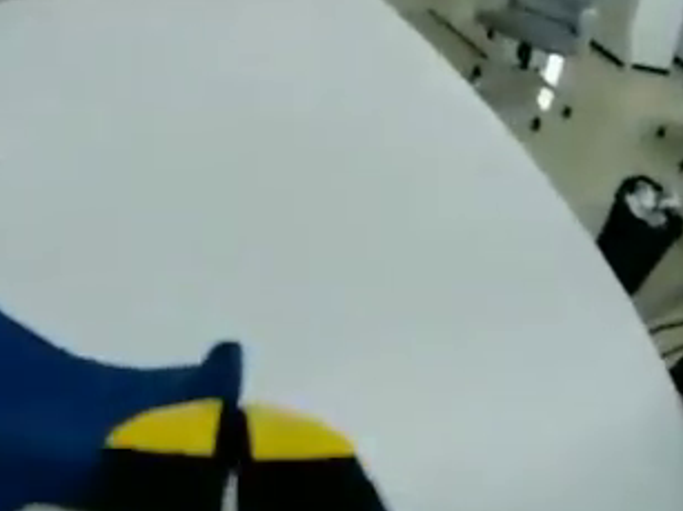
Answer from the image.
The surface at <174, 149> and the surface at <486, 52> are 2701 millimeters apart.
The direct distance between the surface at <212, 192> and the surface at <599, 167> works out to 2114 millimeters.
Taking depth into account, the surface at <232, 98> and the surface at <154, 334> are 253 millimeters apart.
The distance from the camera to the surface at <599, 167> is 1925 millimeters.
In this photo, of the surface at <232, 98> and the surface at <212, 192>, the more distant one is the surface at <232, 98>.
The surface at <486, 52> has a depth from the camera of 2561 millimeters.
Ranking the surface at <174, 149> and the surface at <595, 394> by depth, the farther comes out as the surface at <174, 149>.
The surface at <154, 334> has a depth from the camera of 219 millimeters.
